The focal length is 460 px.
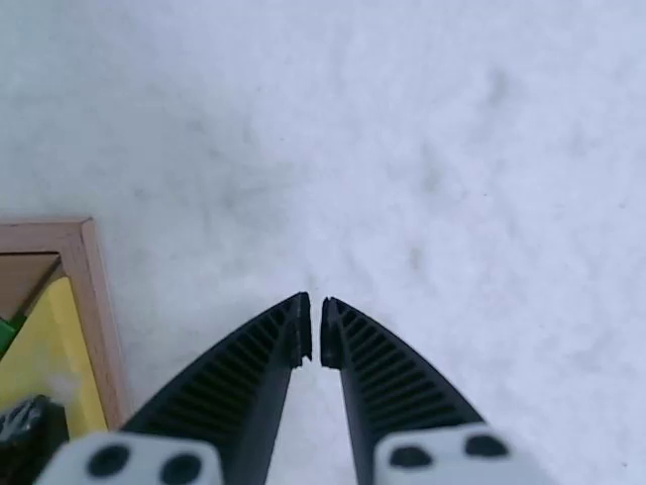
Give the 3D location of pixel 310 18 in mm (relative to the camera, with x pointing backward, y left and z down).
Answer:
(-136, 2, -64)

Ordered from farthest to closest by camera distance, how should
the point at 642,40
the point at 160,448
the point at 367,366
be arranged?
the point at 642,40
the point at 367,366
the point at 160,448

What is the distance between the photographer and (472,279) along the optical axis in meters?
0.158

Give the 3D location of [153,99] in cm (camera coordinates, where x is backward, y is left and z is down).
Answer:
(-14.9, 5.3, -4.4)

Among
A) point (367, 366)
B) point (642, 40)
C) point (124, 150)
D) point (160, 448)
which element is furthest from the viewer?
point (124, 150)

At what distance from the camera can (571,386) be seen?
6.65 inches

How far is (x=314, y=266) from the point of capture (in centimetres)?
16.2

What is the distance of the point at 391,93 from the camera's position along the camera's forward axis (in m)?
0.141

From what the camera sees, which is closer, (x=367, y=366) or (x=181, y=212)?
(x=367, y=366)

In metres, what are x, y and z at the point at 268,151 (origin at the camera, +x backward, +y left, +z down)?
(-0.150, 0.016, -0.028)

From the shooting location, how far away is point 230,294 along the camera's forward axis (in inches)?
6.64

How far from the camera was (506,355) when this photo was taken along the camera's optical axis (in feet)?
0.548

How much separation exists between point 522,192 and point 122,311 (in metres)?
0.147

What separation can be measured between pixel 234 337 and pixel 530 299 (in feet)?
0.347

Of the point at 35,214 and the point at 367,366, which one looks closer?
the point at 367,366

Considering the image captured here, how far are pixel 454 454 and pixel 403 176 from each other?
9.2cm

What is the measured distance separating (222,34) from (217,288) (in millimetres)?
86

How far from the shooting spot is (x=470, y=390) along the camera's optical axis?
0.173 m

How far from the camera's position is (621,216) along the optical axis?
146 mm

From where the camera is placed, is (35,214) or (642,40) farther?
(35,214)

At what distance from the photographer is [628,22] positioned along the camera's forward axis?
128 mm

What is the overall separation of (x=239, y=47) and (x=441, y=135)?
0.068 m
